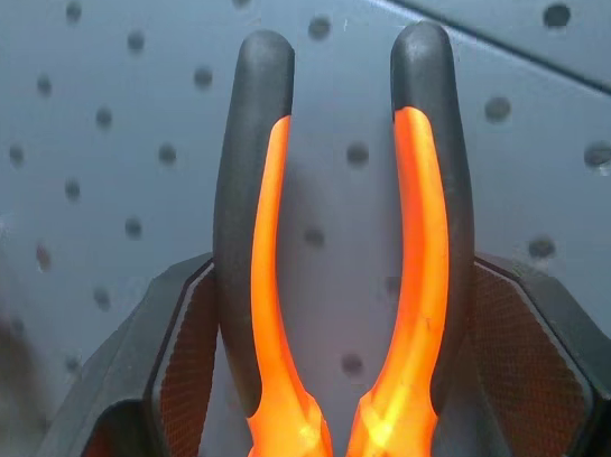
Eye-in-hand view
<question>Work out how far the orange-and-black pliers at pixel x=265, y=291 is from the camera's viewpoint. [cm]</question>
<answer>8.3 cm.</answer>
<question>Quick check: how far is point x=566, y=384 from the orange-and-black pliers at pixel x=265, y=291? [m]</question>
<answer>0.050 m.</answer>
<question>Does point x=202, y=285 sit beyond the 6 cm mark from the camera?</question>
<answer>Yes.</answer>
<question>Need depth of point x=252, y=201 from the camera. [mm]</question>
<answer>83 mm.</answer>
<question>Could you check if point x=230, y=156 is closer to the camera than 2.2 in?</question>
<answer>No.</answer>
